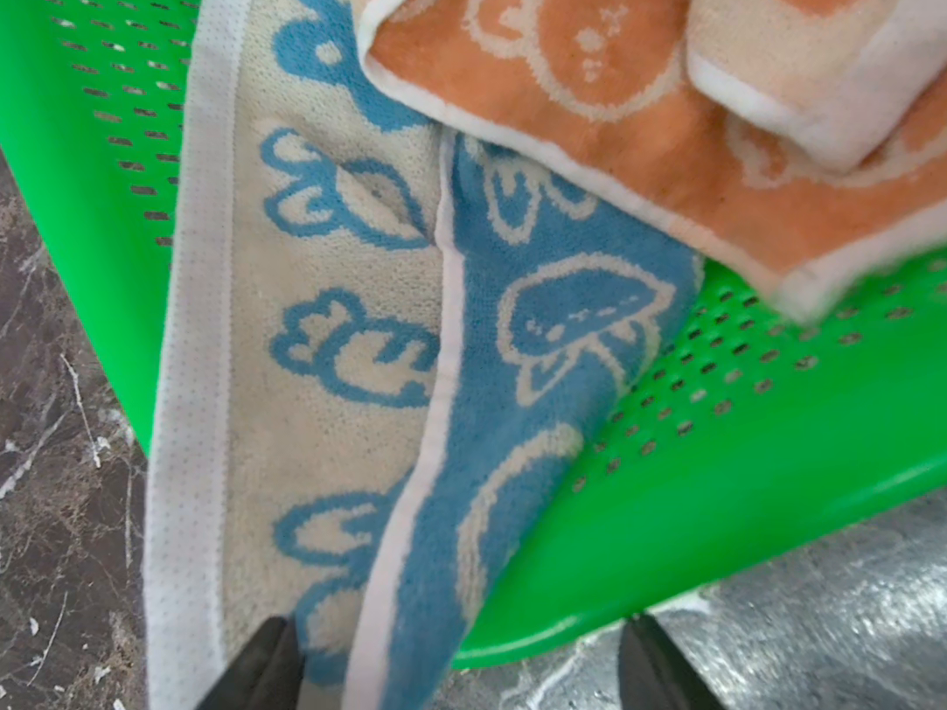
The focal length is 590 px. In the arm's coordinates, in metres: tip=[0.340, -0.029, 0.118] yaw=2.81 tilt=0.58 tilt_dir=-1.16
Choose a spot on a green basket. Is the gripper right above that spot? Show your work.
Green basket: at (782, 430)
Going straight down, the gripper lands at: (451, 646)
Offset right in the picture ≈ 0.049 m
Offset up in the picture ≈ 0.033 m
Picture right, in the arm's axes = (cos(yaw), sin(yaw)) = (cos(2.81), sin(2.81)) = (-0.946, 0.326)
Picture up, in the arm's axes = (-sin(yaw), cos(yaw)) = (-0.326, -0.946)
Move = offset right × picture right + offset up × picture up = 0.049 × (-0.946, 0.326) + 0.033 × (-0.326, -0.946) = (-0.057, -0.015) m
Target = tip + move = (0.340, -0.029) + (-0.057, -0.015) = (0.283, -0.044) m
Distance to move = √((-0.057)² + (-0.015)²) = 0.059 m
Lined up (within 0.02 m)? 0.059 ≥ 0.02, so no
